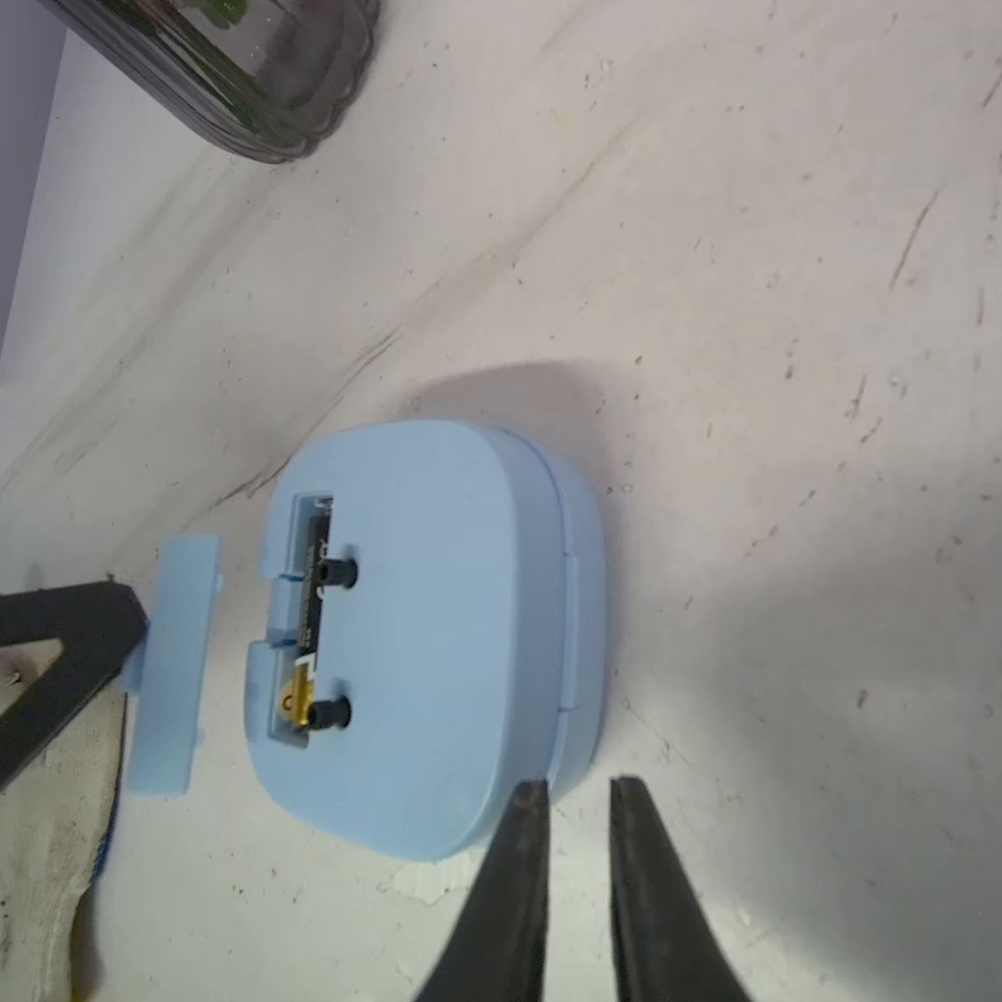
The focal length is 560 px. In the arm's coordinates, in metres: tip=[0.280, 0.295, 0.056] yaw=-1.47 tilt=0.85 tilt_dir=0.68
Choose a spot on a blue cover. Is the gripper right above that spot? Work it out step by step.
Blue cover: pixel (176, 660)
Where the gripper would land: (666, 762)
Gap right in the image ≈ -0.102 m
Gap up in the image ≈ 0.019 m
Image right, in the arm's axes = (cos(yaw), sin(yaw)) = (cos(-1.47), sin(-1.47)) = (0.101, -0.995)
Image up, in the arm's axes = (-sin(yaw), cos(yaw)) = (0.995, 0.101)
Move = gap right × image right + gap up × image up = -0.102 × (0.101, -0.995) + 0.019 × (0.995, 0.101) = (0.009, 0.103) m
Goal = tip + move = (0.280, 0.295) + (0.009, 0.103) = (0.289, 0.398) m
Length of the move = √(0.009² + 0.103²) = 0.103 m
Lined up (within 0.02 m)? 0.103 ≥ 0.02, so no
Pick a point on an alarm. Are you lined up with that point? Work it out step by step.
Alarm: pixel (450, 624)
Where the gripper would land: (666, 762)
Gap right in the image ≈ -0.030 m
Gap up in the image ≈ 0.028 m
Image right, in the arm's axes = (cos(yaw), sin(yaw)) = (cos(-1.47), sin(-1.47)) = (0.101, -0.995)
Image up, in the arm's axes = (-sin(yaw), cos(yaw)) = (0.995, 0.101)
Move = gap right × image right + gap up × image up = -0.030 × (0.101, -0.995) + 0.028 × (0.995, 0.101) = (0.025, 0.033) m
Goal = tip + move = (0.280, 0.295) + (0.025, 0.033) = (0.305, 0.328) m
Length of the move = √(0.025² + 0.033²) = 0.041 m
Lined up (within 0.02 m)? 0.041 ≥ 0.02, so no
